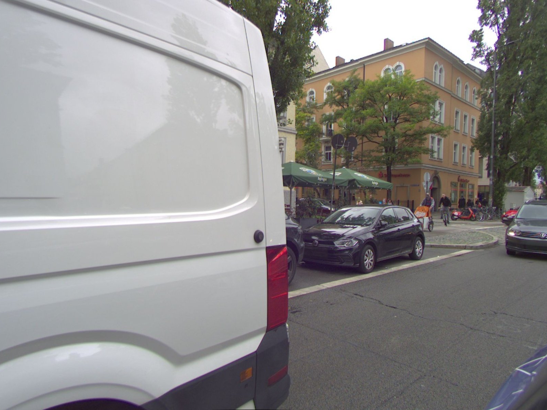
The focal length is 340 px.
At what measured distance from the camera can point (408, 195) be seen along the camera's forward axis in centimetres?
3602

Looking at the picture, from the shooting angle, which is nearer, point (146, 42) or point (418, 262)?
point (146, 42)

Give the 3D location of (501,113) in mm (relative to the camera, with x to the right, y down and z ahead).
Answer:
(19368, -7524, 30050)

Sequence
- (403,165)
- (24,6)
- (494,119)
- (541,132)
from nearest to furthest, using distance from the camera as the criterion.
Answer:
(24,6)
(541,132)
(494,119)
(403,165)

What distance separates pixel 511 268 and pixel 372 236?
11.1 ft

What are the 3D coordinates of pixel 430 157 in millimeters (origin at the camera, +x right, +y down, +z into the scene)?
(16154, -4744, 35893)

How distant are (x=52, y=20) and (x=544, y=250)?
11792 millimetres

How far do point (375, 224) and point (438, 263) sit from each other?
2.09 metres

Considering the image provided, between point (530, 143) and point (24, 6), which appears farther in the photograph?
point (530, 143)

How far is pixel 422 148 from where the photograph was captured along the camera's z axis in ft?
106

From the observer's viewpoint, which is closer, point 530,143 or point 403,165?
point 530,143

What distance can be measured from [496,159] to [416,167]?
6681mm

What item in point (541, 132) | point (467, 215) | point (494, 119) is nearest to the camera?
point (467, 215)

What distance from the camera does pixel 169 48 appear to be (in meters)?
1.18

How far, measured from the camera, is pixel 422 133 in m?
30.1

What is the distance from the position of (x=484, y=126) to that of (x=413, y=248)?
98.1 feet

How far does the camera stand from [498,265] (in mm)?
8380

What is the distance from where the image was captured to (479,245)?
11.5 m

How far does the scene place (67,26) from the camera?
103cm

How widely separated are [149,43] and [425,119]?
38.0 metres

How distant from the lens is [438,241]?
1211 centimetres

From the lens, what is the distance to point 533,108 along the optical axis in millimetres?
28997

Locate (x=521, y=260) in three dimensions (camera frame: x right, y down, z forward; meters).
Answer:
(6.35, 1.38, 9.09)
